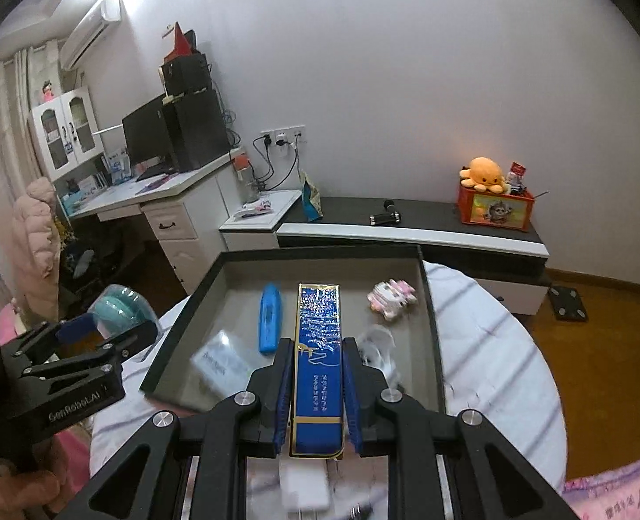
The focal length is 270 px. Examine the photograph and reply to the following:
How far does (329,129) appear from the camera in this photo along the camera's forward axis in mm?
1181

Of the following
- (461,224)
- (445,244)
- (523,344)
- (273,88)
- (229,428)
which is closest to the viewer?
(229,428)

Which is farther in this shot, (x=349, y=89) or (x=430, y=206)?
(x=430, y=206)

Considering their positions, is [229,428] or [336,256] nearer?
[229,428]

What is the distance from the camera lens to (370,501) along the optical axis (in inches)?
5.91

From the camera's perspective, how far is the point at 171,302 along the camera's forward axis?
4.978 feet

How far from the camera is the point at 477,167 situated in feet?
2.979

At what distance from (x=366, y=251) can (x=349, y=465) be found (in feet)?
0.815

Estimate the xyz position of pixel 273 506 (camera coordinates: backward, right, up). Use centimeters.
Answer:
(-15.4, -3.9, -20.6)

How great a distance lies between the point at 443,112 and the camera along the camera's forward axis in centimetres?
97.0

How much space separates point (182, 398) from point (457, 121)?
4.271 ft

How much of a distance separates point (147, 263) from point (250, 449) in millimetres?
2419

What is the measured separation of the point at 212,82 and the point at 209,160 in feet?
1.514

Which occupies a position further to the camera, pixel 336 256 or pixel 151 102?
pixel 151 102

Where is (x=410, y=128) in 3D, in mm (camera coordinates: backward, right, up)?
(-1067, 403, 593)

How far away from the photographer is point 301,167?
1343mm

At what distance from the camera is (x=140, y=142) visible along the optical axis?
4.279 feet

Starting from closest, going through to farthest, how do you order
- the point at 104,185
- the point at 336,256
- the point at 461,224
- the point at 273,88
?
1. the point at 336,256
2. the point at 461,224
3. the point at 273,88
4. the point at 104,185

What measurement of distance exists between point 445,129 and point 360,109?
0.390 meters

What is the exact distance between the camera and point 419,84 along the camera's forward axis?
36.59 inches

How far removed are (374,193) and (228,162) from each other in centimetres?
75.3

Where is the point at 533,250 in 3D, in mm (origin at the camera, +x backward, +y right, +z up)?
(-828, 844, 56)

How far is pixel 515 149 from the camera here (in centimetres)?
93.1
